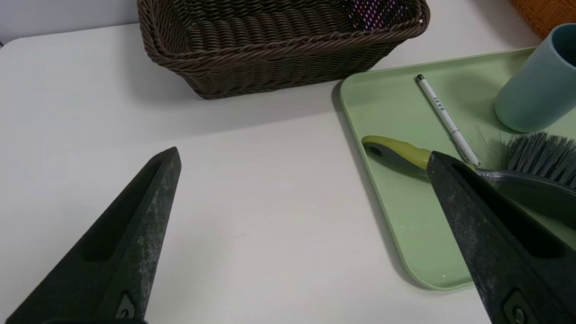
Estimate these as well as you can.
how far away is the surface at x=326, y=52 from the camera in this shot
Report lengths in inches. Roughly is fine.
Around 13 inches

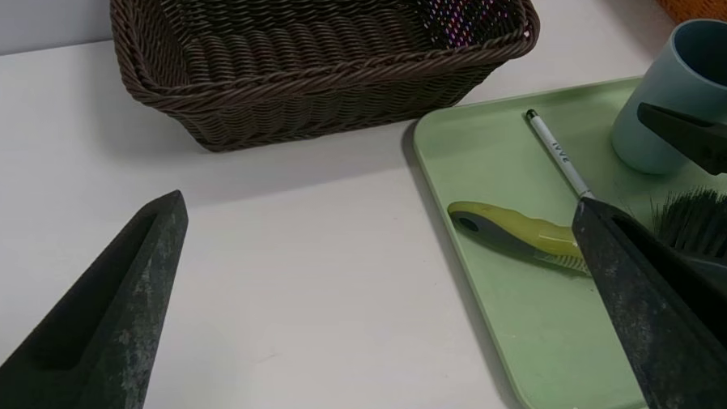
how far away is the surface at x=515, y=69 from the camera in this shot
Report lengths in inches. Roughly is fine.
Around 20 inches

